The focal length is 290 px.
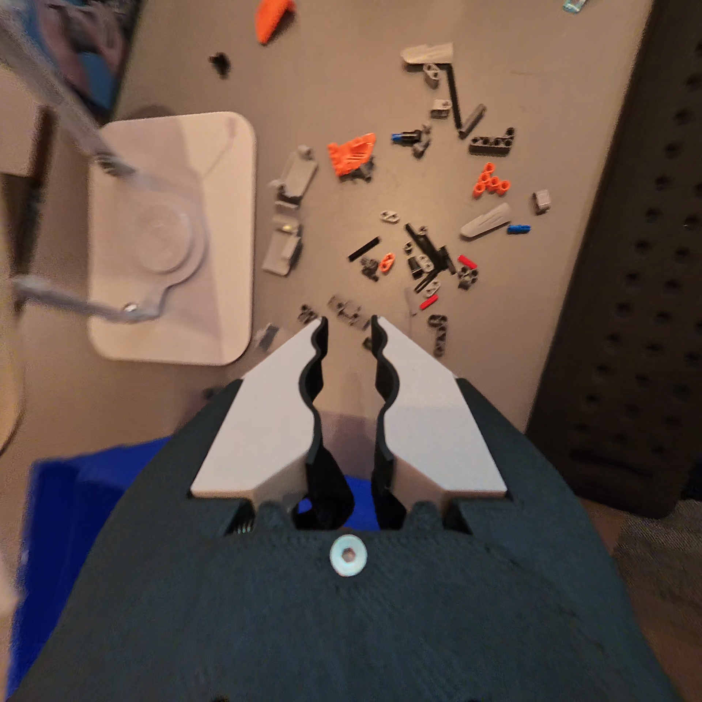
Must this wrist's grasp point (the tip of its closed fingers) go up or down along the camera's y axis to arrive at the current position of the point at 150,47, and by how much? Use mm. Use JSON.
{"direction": "up", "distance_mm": 268}

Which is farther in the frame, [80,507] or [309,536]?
[80,507]

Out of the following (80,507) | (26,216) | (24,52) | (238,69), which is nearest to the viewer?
(24,52)

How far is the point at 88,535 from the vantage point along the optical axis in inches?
8.70

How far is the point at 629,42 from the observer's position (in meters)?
0.21

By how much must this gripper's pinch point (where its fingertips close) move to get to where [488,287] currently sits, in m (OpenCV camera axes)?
(0.109, -0.035, 0.082)

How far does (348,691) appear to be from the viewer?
0.120 ft

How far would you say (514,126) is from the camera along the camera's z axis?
8.96 inches

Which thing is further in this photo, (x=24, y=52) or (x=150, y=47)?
(x=150, y=47)

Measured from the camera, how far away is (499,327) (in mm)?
233

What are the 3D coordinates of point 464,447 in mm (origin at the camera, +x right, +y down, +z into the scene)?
(28, 24, 72)

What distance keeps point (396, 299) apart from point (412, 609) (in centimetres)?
22.0

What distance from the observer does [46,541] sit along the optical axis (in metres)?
0.20

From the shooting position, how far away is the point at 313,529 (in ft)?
0.62

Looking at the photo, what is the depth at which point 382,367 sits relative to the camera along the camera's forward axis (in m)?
0.10

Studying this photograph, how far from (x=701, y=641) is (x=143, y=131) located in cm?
174.4

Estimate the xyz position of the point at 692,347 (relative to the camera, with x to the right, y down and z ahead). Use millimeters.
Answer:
(226, -2, 195)

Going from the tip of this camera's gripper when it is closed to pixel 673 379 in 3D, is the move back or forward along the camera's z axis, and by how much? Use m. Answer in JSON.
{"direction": "forward", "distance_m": 0.045}

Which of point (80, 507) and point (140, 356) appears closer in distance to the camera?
point (80, 507)

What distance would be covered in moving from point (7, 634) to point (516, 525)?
55.7cm

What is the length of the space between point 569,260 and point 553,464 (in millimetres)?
153

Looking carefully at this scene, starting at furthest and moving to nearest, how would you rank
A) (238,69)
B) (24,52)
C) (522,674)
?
(238,69), (24,52), (522,674)

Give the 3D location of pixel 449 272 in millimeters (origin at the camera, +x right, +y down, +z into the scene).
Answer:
(80, -63, 239)

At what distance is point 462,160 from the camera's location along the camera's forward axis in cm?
23.5

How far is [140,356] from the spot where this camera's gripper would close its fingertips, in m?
0.24

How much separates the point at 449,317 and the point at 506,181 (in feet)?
0.36

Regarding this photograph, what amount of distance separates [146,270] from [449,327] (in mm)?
279
